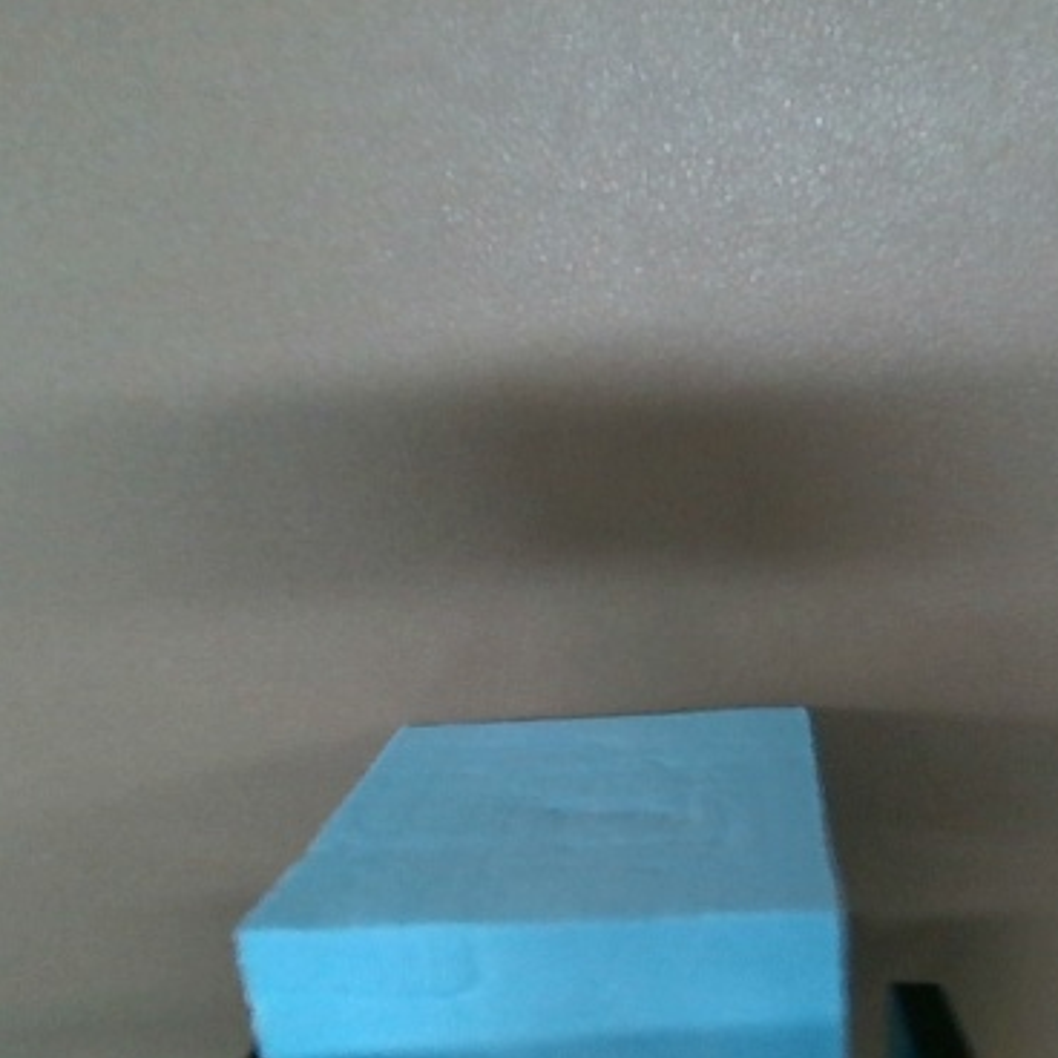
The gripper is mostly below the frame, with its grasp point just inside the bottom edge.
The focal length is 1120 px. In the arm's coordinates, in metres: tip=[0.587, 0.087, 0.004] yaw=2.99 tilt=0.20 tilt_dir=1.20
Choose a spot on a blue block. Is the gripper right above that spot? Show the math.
Blue block: at (559, 1007)
Where the gripper would land: (629, 1001)
Offset right in the image ≈ 0.000 m
Offset up in the image ≈ 0.038 m
Image right, in the arm's axes = (cos(yaw), sin(yaw)) = (cos(2.99), sin(2.99)) = (-0.989, 0.151)
Image up, in the arm's axes = (-sin(yaw), cos(yaw)) = (-0.151, -0.989)
Move = offset right × image right + offset up × image up = 0.000 × (-0.989, 0.151) + 0.038 × (-0.151, -0.989) = (-0.006, -0.038) m
Goal = tip + move = (0.587, 0.087) + (-0.006, -0.038) = (0.581, 0.049) m
Distance to move = √((-0.006)² + (-0.038)²) = 0.038 m
Lined up (within 0.02 m)? 0.038 ≥ 0.02, so no
